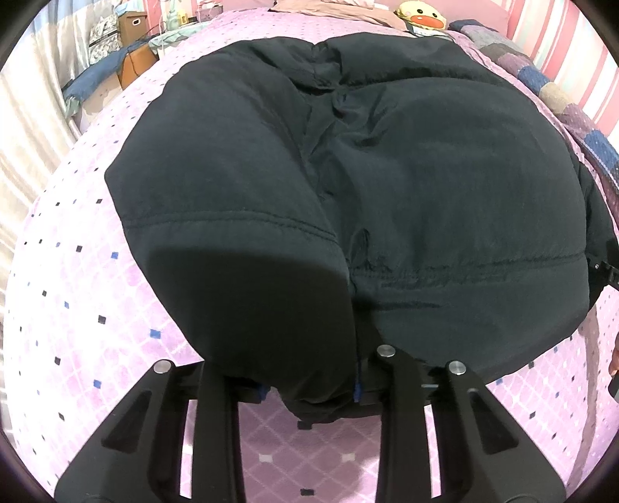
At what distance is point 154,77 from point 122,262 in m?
0.510

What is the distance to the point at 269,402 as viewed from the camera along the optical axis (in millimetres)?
132

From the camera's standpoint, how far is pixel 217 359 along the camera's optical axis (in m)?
0.069

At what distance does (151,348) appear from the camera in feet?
0.453

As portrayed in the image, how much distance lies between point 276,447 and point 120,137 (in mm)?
420

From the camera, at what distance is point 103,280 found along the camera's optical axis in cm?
15.7

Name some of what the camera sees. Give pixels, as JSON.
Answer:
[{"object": "pink patterned bedspread", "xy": [77, 309]}]

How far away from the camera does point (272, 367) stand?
7.2 centimetres

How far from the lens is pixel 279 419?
12.7cm

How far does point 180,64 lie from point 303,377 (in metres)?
0.677

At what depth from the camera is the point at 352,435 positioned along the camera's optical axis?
4.80 inches

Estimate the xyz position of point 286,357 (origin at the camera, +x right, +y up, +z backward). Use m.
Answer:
(-0.006, -0.034, -0.071)

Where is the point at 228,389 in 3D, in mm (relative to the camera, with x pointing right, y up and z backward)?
(-26, -46, -67)

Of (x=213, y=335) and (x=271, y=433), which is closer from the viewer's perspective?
(x=213, y=335)

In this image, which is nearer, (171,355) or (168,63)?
(171,355)

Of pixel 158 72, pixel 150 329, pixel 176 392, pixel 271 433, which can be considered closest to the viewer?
pixel 176 392

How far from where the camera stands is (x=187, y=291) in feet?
0.203

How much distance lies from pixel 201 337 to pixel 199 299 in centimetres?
1.4
